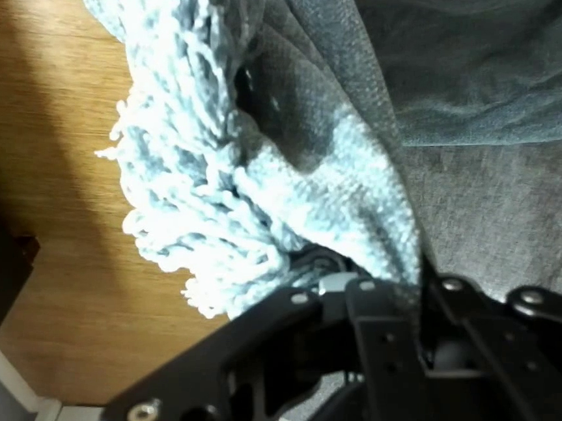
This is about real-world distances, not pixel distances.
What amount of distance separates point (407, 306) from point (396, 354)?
0.048 metres

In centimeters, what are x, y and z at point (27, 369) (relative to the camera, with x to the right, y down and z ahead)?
(-116.5, 73.1, 223.3)

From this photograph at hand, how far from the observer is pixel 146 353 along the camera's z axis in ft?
6.765

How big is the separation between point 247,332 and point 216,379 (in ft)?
0.052

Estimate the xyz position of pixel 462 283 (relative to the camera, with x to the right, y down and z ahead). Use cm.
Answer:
(4.9, 2.0, 12.7)

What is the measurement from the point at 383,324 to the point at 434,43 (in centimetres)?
43.1

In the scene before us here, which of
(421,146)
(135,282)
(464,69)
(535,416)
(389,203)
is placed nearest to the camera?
(535,416)

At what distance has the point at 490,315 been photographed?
106mm

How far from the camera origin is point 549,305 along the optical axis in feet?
0.372

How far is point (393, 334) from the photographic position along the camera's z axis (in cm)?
9.8

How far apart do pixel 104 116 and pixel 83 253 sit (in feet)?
1.920

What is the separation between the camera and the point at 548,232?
2.152 ft

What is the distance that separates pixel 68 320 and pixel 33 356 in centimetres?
39.0

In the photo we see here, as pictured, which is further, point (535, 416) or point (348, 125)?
point (348, 125)

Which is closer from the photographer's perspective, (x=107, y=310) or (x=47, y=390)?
(x=107, y=310)

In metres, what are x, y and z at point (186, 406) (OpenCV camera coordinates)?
(-0.017, 0.035, 0.086)

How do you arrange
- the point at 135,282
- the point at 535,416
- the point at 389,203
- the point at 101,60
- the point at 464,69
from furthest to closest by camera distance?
1. the point at 135,282
2. the point at 101,60
3. the point at 464,69
4. the point at 389,203
5. the point at 535,416

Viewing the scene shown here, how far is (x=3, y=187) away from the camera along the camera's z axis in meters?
1.410

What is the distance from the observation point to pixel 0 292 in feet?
4.542

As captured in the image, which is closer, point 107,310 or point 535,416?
point 535,416

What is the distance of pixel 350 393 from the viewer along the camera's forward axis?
0.296 ft

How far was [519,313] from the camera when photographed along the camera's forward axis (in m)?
0.114

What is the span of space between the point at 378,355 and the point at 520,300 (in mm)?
48
